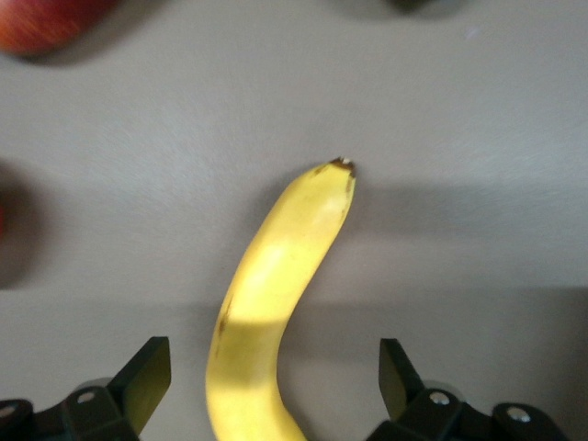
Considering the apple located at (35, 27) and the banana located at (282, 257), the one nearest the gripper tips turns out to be the banana.
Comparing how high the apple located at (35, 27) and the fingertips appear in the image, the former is higher.
